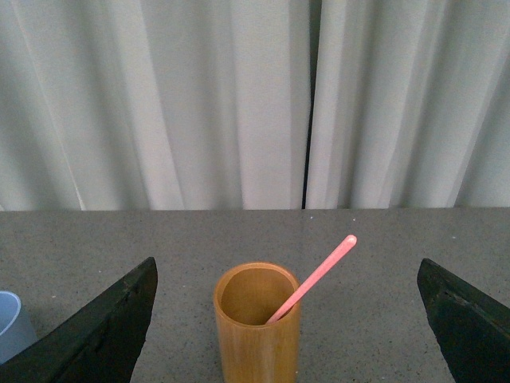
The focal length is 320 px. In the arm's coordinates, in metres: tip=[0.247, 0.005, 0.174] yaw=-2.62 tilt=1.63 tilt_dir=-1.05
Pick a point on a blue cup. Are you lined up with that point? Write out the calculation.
Blue cup: pixel (18, 335)
Where the gripper would land if it went straight down: below the picture
Error right in the picture ≈ -0.254 m
Error up in the picture ≈ 0.139 m
Picture right, in the arm's axes = (cos(yaw), sin(yaw)) = (cos(-2.62), sin(-2.62)) = (-0.867, -0.498)
Picture up, in the arm's axes = (-sin(yaw), cos(yaw)) = (0.498, -0.867)
Move = error right × picture right + error up × picture up = -0.254 × (-0.867, -0.498) + 0.139 × (0.498, -0.867) = (0.289, 0.006) m
Goal = tip + move = (0.247, 0.005) + (0.289, 0.006) = (0.536, 0.011) m
Distance to move = √(0.289² + 0.006²) = 0.289 m
Lined up (within 0.02 m)? 0.289 ≥ 0.02, so no
